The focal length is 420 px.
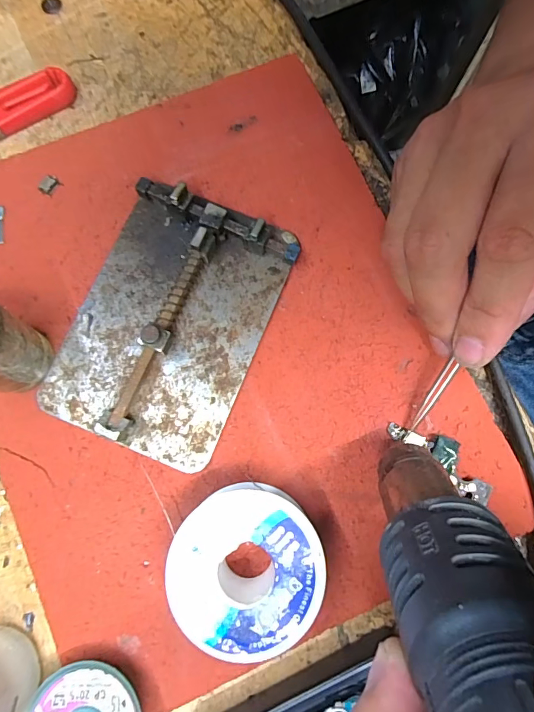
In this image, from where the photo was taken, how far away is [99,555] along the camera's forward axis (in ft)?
0.56

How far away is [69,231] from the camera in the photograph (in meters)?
0.20

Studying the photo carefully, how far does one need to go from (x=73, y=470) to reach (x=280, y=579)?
97 millimetres

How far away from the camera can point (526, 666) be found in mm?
77

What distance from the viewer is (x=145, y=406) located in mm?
180

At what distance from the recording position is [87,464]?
178 mm

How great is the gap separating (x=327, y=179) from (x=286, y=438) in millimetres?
127

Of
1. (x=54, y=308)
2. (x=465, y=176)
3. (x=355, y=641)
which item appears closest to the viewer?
(x=465, y=176)

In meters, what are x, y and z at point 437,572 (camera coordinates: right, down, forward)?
(0.040, 0.051, 0.099)

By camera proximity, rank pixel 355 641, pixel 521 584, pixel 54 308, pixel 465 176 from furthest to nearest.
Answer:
pixel 54 308, pixel 355 641, pixel 465 176, pixel 521 584

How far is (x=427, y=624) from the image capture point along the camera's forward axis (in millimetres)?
92

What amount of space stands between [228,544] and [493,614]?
0.09m

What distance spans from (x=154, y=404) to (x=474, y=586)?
0.436 ft

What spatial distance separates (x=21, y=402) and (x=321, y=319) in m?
0.14

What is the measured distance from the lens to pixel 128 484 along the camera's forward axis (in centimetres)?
17.7

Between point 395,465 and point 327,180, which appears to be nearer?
point 395,465

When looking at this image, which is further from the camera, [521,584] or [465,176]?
[465,176]

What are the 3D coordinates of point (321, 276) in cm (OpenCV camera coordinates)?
(2.6, -3.7, 19.7)

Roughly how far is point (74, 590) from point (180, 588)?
5.6 cm

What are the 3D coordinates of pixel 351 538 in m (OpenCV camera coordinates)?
(0.035, 0.076, 0.175)

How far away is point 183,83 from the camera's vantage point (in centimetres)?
22.2

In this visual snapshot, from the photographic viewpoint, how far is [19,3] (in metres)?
0.23

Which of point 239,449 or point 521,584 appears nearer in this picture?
point 521,584
